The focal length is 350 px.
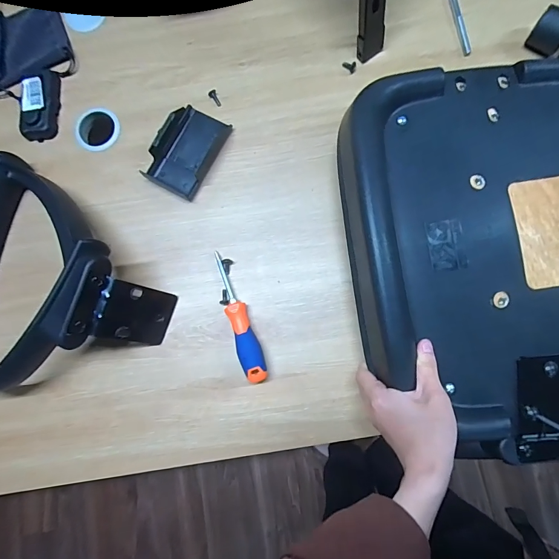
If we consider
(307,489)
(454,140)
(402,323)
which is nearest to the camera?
(402,323)

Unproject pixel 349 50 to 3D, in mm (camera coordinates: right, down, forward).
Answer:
(105, -344, 524)

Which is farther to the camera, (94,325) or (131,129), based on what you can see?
(131,129)

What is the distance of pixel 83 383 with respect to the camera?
1.583 feet

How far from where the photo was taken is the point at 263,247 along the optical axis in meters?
0.497

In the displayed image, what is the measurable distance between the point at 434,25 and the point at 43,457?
86.4cm

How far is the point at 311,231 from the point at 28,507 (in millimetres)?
1466

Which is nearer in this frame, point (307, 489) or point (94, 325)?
point (94, 325)

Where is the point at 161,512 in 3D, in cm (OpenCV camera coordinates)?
(-40.6, 80.5, 120.5)

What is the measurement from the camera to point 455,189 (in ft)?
1.359

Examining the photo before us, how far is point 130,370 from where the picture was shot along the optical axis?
1.595 feet

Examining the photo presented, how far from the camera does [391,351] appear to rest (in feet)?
1.207

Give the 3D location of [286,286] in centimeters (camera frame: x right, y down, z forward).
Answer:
(1.0, 1.0, 48.9)

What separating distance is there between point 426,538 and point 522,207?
14.13 inches

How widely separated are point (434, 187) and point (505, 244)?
4.02 inches

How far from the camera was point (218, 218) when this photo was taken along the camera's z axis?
50.6 centimetres

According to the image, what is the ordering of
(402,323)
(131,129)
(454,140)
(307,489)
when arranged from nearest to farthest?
1. (402,323)
2. (454,140)
3. (131,129)
4. (307,489)

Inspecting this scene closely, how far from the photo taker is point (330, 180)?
0.501m

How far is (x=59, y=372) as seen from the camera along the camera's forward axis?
1.575 ft

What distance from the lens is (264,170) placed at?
1.666ft

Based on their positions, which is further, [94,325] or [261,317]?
[261,317]

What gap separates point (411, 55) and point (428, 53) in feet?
0.083

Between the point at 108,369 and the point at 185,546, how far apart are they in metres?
1.058
